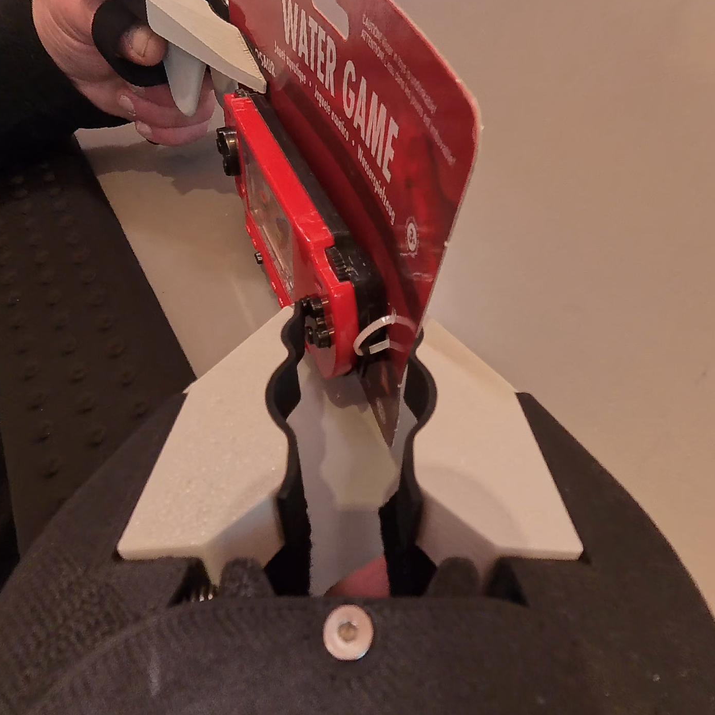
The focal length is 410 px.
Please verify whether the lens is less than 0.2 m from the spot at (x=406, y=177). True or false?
True
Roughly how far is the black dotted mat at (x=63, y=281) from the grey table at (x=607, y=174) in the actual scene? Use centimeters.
Approx. 33.2 cm
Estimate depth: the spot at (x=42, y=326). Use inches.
Approx. 9.5 in
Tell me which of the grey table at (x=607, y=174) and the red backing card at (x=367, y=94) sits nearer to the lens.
The red backing card
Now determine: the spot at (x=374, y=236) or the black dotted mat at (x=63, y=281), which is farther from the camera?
The black dotted mat at (x=63, y=281)
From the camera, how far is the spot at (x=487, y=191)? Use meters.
Approx. 0.246 m
